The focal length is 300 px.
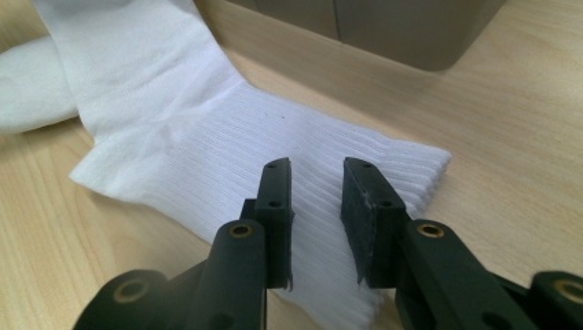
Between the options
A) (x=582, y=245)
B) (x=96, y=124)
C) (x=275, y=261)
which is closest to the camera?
(x=275, y=261)

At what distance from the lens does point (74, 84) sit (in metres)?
0.17

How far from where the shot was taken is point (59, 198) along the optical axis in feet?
0.48

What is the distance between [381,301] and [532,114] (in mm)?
95

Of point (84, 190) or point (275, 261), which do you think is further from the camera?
point (84, 190)

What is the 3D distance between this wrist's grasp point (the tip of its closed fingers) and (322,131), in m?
0.02

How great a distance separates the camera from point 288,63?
0.515 feet

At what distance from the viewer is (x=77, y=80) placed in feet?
0.56

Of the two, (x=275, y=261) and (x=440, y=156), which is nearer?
(x=275, y=261)

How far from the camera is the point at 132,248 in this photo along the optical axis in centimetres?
12.6

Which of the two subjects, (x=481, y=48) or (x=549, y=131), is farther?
(x=481, y=48)

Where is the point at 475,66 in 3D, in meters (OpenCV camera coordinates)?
(0.081, -0.043, 0.131)

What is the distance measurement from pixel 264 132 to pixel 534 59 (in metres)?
0.12

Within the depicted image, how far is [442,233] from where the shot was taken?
0.07m

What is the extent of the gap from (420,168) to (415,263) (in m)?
0.04

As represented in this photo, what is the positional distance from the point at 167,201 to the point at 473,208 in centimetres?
11.1

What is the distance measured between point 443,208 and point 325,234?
0.04 metres

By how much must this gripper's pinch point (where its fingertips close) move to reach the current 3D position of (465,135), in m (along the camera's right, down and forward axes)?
(0.060, -0.018, 0.004)

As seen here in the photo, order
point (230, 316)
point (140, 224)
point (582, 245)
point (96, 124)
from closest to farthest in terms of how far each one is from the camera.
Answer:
point (230, 316) → point (582, 245) → point (140, 224) → point (96, 124)

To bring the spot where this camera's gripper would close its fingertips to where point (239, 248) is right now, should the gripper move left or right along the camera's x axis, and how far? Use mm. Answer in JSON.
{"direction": "left", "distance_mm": 19}

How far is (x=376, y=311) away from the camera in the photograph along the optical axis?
7.9 cm

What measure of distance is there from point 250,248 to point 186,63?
134mm

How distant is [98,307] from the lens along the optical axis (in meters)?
0.05

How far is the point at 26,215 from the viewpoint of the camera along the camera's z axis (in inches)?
5.79

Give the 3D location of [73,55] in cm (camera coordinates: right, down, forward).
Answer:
(-12.9, -6.4, 17.5)

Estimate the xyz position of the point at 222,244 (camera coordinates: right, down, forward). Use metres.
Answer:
(-0.014, 0.017, 0.062)

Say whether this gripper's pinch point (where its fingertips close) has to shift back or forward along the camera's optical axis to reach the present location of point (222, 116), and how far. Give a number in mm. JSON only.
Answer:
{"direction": "forward", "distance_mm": 26}
